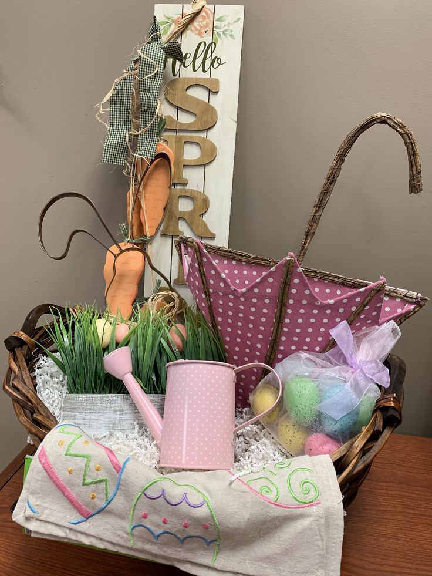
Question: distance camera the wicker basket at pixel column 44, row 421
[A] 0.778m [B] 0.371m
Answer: [A]

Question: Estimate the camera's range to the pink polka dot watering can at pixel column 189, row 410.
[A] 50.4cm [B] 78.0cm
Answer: [B]

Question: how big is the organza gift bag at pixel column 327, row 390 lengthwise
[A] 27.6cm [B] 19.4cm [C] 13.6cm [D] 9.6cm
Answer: [B]

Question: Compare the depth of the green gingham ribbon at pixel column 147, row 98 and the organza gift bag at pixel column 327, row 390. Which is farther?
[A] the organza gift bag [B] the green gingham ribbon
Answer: [B]

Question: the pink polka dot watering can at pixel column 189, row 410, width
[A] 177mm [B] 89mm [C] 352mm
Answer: [A]

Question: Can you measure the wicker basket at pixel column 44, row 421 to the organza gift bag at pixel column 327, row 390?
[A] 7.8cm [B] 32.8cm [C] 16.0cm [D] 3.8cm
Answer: [B]

